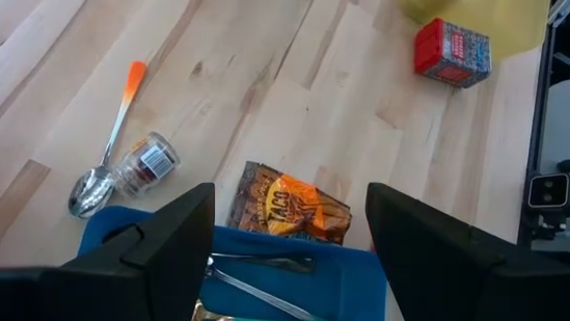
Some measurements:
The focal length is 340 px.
Distance from the fingertips to the orange-handled metal spoon seen at (x=90, y=194): 0.248 metres.
